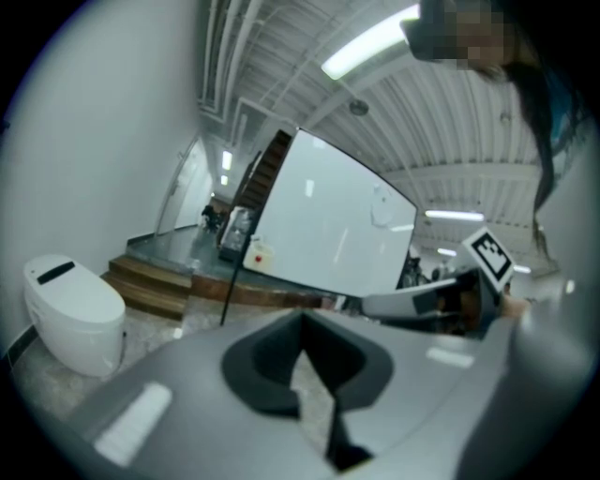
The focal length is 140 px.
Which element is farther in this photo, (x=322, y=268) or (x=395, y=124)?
(x=395, y=124)

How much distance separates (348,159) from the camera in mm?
870

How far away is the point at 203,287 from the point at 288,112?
287.1 cm

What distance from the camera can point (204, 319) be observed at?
1.22 meters

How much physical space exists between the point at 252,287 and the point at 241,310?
1.185ft

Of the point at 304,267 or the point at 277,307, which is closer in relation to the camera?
the point at 304,267

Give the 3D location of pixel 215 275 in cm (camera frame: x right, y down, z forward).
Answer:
(-122.2, 48.7, 174.4)

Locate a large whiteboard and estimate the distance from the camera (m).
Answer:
(327, 226), 0.851 m

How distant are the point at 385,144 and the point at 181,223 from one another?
17.251ft

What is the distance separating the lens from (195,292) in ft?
4.95

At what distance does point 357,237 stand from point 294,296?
1701mm

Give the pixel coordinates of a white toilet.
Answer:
(70, 315)

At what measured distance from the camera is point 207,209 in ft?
17.38

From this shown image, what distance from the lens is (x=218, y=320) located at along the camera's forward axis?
4.321 ft

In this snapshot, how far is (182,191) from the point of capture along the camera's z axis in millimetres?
2648

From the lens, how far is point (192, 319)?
1.12 metres

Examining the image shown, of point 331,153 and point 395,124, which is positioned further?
point 395,124

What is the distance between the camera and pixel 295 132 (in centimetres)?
76.8

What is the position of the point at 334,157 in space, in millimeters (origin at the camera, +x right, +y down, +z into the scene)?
(208, -547, 841)
